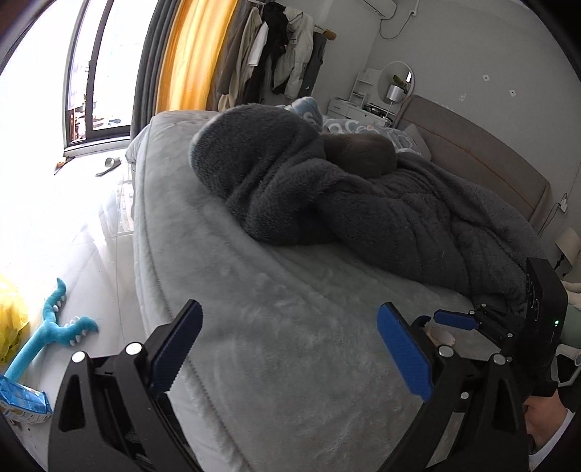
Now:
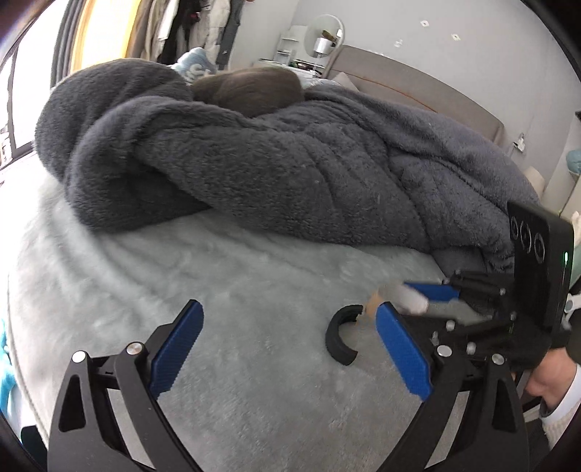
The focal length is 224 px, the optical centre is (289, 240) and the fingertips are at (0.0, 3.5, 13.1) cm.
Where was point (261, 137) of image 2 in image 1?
[384, 204]
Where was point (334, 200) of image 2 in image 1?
[418, 251]
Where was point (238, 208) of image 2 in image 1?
[368, 248]
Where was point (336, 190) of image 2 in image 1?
[419, 245]
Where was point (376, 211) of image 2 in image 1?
[440, 262]
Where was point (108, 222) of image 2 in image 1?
[278, 237]
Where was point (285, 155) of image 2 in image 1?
[396, 219]
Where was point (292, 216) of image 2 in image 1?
[394, 258]
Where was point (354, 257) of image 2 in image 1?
[422, 290]
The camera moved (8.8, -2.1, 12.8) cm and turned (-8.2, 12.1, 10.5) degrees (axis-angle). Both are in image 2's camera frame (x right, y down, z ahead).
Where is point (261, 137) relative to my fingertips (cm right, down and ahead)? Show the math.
Same point in image 1: (384, 204)
Lens distortion: too large to triangulate
Estimated depth ≈ 19.9 cm
Right of the camera ≈ -2.7 cm
Down from the camera ≈ -10.0 cm
Offset = (right, down, depth) - fingertips = (-2.7, -10.0, 19.9) - (0.0, 3.5, 13.1) = (-2.7, -13.5, 6.8) cm
Would closing now pinch that exact spot? no
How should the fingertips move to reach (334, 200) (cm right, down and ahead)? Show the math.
Same point in image 1: (418, 251)
Lens distortion: too large to triangulate
Estimated depth ≈ 24.1 cm
Right of the camera ≈ 5.1 cm
Down from the camera ≈ -4.5 cm
Offset = (right, down, depth) - fingertips = (5.1, -4.5, 24.1) - (0.0, 3.5, 13.1) = (5.1, -8.0, 11.0) cm
Would closing now pinch that exact spot? no
